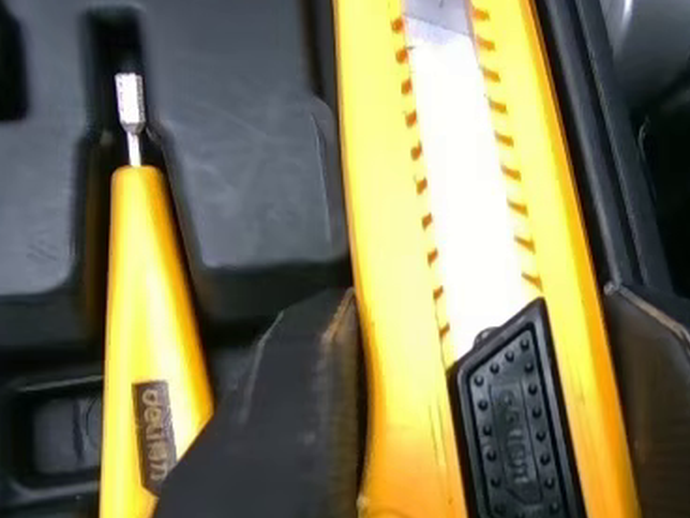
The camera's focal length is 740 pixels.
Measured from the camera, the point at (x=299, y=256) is 10.5 centimeters away.
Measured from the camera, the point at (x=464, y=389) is 8.8 centimeters away.
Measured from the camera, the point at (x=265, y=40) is 11.7 centimeters away.
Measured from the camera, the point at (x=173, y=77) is 11.4 centimeters away.
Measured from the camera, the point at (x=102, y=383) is 10.8 centimeters away.
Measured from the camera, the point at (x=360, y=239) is 10.3 centimeters away.
